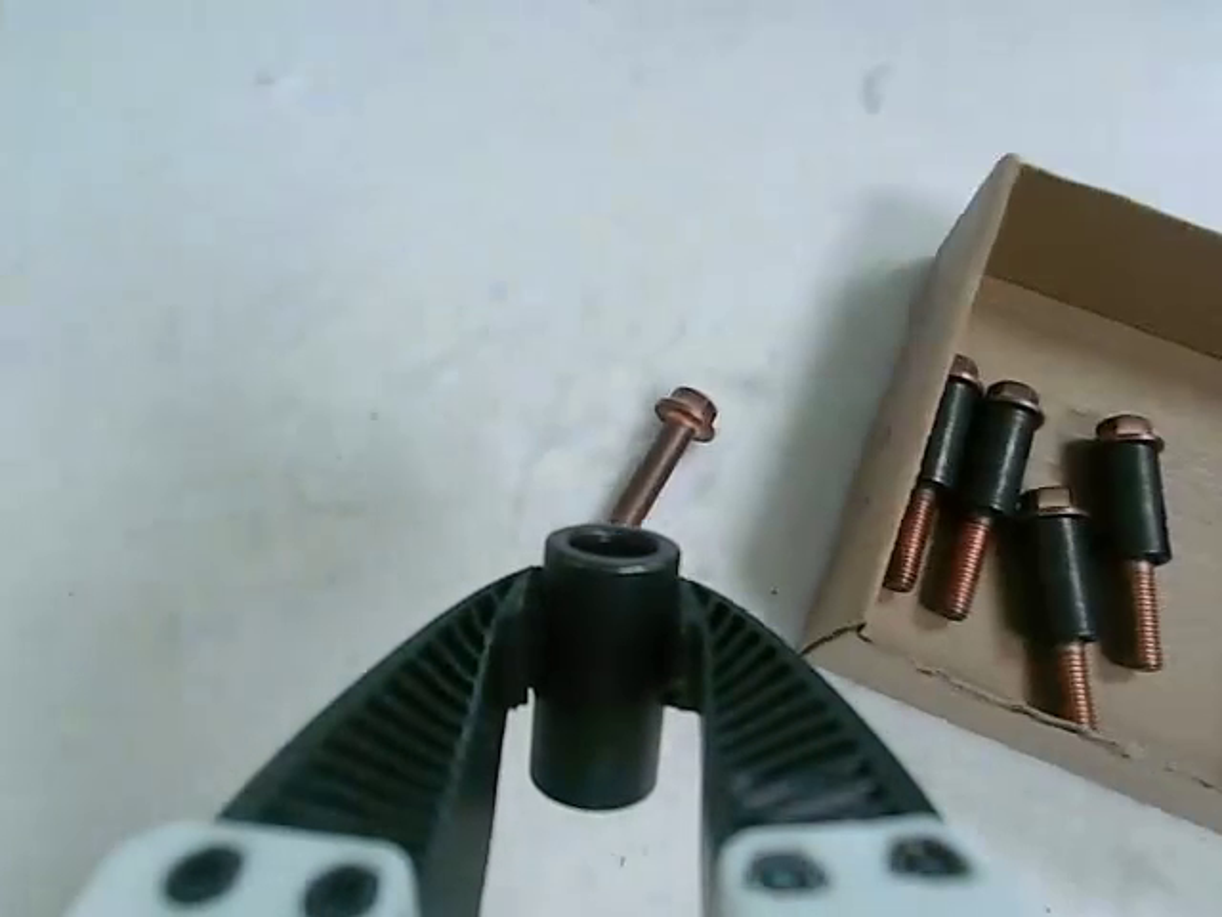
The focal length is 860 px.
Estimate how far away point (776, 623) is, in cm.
25.1
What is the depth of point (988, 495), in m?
0.251
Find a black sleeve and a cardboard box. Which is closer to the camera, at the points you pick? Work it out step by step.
Black sleeve: at (602, 660), depth ≈ 12.4 cm
Cardboard box: at (915, 411), depth ≈ 22.9 cm
Compare the depths: 12.4 < 22.9
Closer to the camera: black sleeve
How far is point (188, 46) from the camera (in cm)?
30.8
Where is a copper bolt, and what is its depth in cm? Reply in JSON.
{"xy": [655, 461], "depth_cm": 25.2}
